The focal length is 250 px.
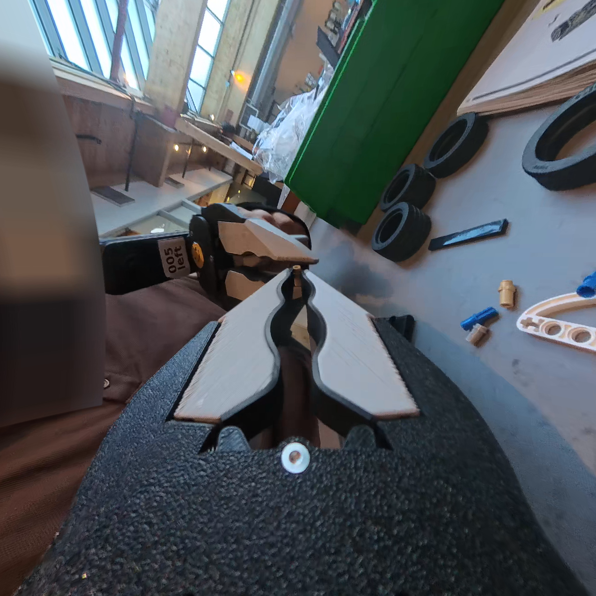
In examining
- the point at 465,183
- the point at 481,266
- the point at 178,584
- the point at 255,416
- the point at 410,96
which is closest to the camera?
the point at 178,584

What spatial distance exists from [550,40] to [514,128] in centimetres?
4.3

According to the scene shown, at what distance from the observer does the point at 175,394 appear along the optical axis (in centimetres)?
6.8

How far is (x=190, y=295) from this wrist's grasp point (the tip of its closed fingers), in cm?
30.3

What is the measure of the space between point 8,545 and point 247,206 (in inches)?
11.73

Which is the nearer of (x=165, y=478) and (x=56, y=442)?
(x=165, y=478)

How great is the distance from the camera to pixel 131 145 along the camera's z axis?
4391 millimetres

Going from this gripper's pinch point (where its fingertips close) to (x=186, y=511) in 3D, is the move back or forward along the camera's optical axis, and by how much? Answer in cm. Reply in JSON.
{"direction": "back", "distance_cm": 10.9}

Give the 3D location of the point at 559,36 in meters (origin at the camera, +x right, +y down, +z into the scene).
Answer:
(0.141, -0.141, 0.135)

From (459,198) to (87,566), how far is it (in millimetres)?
225

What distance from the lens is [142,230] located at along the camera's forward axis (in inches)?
149.68

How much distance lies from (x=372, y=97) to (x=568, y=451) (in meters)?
0.290

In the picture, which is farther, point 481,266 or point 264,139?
point 264,139

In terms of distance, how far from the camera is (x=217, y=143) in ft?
15.239

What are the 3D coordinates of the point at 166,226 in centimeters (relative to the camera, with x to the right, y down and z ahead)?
(-222.7, -121.7, 423.5)

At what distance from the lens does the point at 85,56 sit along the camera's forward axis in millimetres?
3814

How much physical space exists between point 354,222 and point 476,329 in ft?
0.821

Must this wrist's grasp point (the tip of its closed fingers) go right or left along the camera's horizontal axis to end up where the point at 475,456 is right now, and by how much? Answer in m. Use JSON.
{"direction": "right", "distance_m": 0.040}

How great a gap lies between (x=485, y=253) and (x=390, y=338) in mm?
93

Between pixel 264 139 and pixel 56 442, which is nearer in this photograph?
pixel 56 442

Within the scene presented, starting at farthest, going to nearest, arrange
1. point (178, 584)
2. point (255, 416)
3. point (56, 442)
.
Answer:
point (56, 442), point (255, 416), point (178, 584)

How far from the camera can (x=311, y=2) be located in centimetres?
481.2

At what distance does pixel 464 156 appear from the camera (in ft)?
0.584

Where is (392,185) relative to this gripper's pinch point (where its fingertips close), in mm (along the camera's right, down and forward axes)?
(87, -89, 77)

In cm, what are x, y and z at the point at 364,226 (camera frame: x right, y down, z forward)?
(8.0, -8.6, 30.2)

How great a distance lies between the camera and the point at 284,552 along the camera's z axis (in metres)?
0.040

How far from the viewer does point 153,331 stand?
0.315 m
